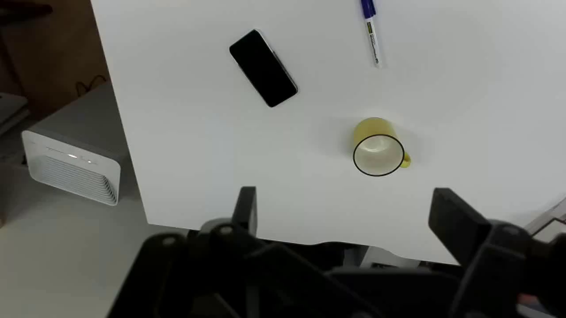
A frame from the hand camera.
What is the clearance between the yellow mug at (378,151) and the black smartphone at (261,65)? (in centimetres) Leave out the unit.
14
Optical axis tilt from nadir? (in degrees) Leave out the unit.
34
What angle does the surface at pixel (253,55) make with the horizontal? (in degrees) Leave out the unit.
1
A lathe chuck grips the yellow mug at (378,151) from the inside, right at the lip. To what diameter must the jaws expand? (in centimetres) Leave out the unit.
10
